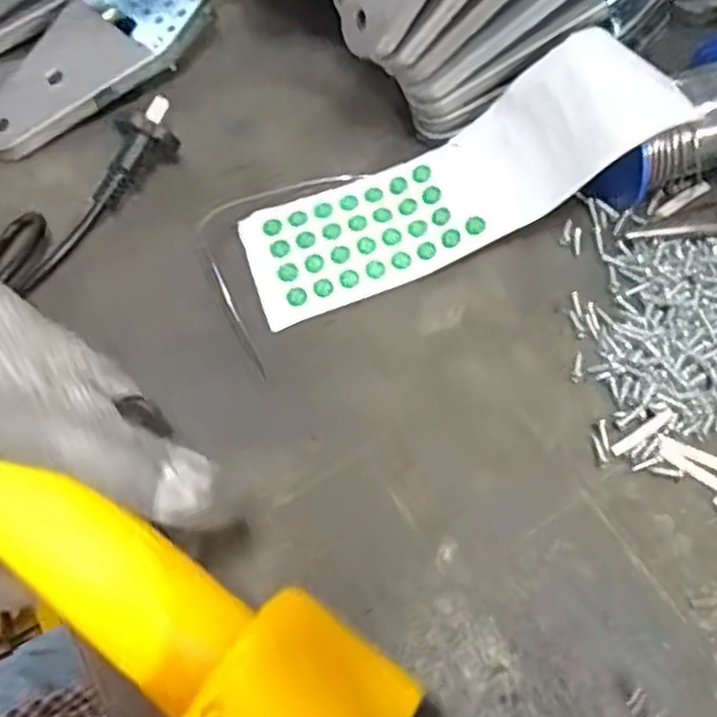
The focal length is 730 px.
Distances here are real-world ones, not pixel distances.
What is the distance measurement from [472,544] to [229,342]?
0.140 meters

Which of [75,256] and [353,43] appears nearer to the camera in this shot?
[353,43]

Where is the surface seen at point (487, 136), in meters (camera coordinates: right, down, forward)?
(0.062, -0.107, 0.346)

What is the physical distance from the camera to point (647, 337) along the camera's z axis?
12.54 inches

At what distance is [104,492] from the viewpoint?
0.224 meters

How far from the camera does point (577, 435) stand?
31.3 cm

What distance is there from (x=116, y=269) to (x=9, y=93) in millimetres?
122

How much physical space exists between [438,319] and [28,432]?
0.183 metres

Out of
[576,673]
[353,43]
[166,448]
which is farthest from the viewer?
[353,43]

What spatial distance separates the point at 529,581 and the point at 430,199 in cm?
18.0

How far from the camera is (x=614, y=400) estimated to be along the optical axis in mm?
313

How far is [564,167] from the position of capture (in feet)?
1.031

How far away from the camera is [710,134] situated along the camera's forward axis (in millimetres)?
317

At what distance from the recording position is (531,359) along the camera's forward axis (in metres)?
0.329

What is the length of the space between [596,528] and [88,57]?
345mm

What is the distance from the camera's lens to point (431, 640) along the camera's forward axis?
0.946 ft

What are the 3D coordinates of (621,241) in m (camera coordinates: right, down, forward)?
(0.124, -0.056, 0.337)

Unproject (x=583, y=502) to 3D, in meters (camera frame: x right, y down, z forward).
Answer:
(0.093, 0.059, 0.301)

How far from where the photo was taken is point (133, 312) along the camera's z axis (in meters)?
0.349

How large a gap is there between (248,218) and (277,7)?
15.0 cm

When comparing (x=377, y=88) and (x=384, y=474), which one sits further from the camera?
(x=377, y=88)

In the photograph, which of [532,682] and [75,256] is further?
[75,256]

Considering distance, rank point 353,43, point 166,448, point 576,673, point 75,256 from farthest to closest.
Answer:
point 75,256, point 353,43, point 576,673, point 166,448
